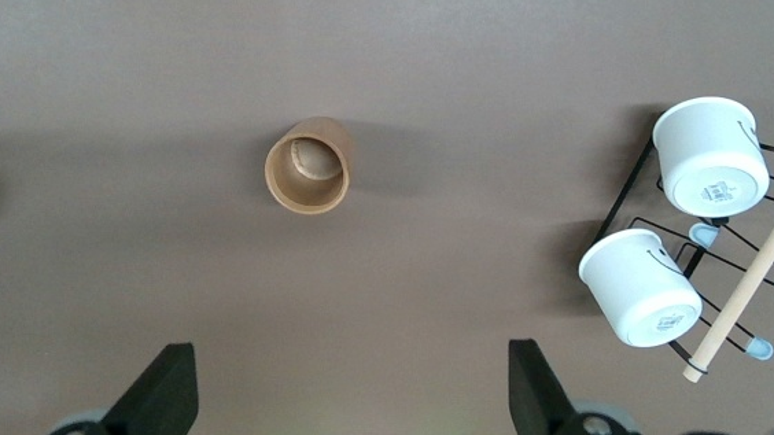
Q: How big is the sideways gap from the hand to the white cup near (712, 170), and which way, in meters?
A: Roughly 0.311 meters right.
Q: From the gripper's perspective, how far above or below its aim is the white cup near (712, 170), in meters?
A: Move 0.006 meters up.
Q: Distance from the jaw tips to the white cup near (712, 170) along the approach axis, in meters?
A: Roughly 0.320 meters.
